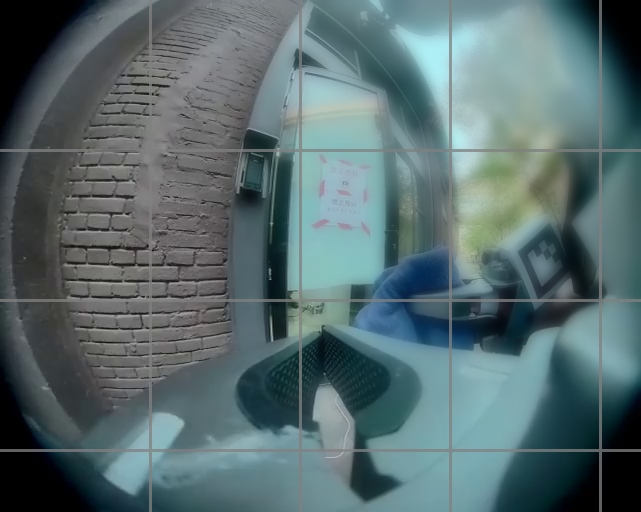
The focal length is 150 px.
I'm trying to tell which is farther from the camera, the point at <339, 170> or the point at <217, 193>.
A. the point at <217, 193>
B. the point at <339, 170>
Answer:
B. the point at <339, 170>
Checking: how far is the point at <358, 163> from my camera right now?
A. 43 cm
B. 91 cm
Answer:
B. 91 cm
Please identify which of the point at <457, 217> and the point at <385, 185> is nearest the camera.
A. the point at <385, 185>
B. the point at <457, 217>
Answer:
A. the point at <385, 185>
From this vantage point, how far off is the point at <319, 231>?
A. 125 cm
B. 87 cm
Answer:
B. 87 cm
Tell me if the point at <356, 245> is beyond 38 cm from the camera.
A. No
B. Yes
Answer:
B. Yes
